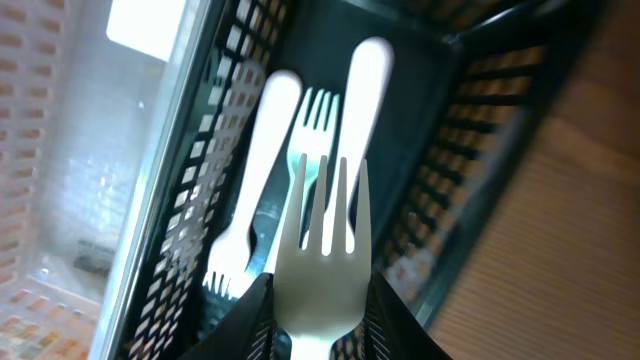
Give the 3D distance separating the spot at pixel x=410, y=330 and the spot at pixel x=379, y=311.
0.013 m
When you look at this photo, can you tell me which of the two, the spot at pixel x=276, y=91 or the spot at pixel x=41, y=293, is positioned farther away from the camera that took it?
the spot at pixel x=41, y=293
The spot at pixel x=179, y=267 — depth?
0.171 m
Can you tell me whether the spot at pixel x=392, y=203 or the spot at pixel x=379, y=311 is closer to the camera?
the spot at pixel x=379, y=311
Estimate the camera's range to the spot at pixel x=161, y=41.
0.198 m
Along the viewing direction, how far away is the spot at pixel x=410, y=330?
0.065 m
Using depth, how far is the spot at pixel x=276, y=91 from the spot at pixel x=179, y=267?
0.111 m
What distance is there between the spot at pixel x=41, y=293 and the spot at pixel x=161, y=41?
0.206 m
